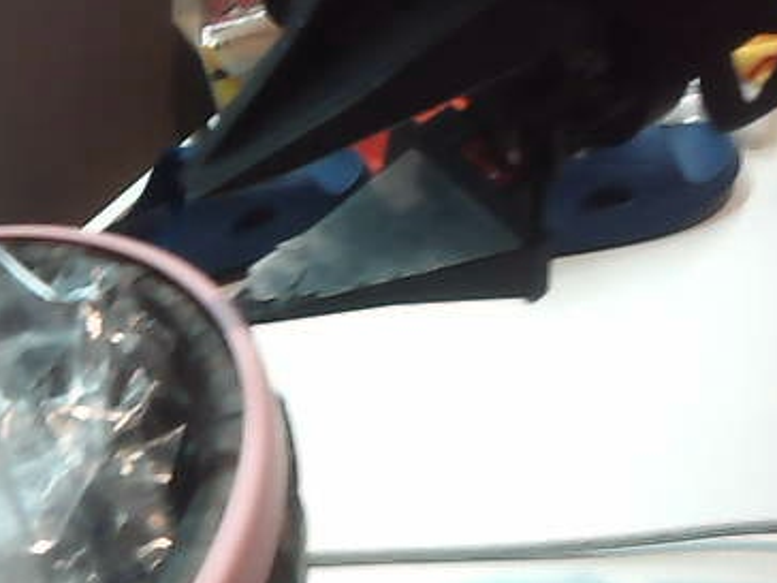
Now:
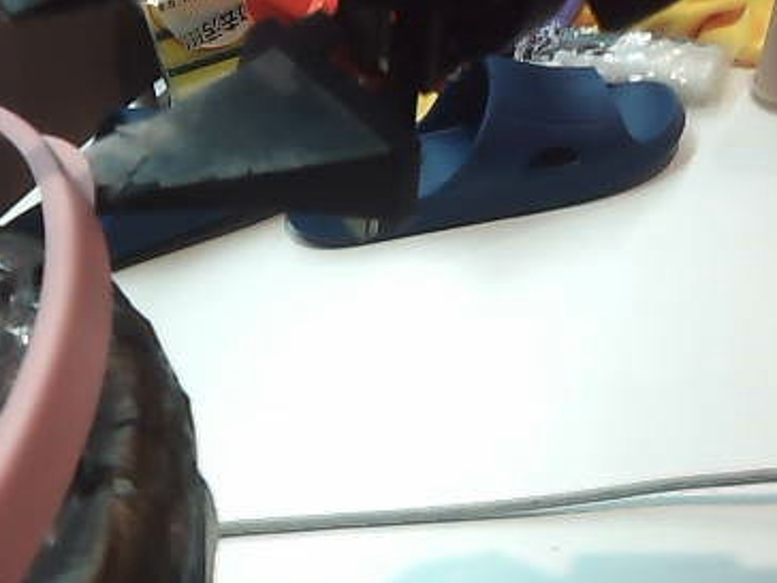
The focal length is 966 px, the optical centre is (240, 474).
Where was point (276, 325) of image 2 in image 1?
[331, 354]
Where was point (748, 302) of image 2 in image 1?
out of view
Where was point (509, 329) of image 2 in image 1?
[564, 363]
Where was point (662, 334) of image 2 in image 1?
[720, 370]
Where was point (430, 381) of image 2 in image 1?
[484, 411]
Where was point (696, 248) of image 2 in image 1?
[754, 287]
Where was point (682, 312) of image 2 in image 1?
[740, 350]
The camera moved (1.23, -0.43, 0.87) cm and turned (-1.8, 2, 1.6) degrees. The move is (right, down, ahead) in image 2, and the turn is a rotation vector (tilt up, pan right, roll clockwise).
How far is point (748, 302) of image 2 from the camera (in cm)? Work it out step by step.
Match in image 1: out of view, so can't triangulate
Estimated depth ≈ 56.2 cm
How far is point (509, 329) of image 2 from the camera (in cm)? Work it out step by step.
Match in image 1: (564, 363)
Lens distortion: small
With the camera's turn undone = (564, 363) rotated by (1.8, -2, -1.6) degrees = (525, 325)
Parallax in x = 525 − 509 = 16 px
Pixels from centre = 525 − 240 = 285 px
Depth = (focal length × move right − pixels from centre × move ahead) ÷ parallax = (966 × 1.23 − 285 × 0.87) ÷ 16 = (1188.18 − 247.95) ÷ 16 = 940.23 ÷ 16 = 58.8 cm
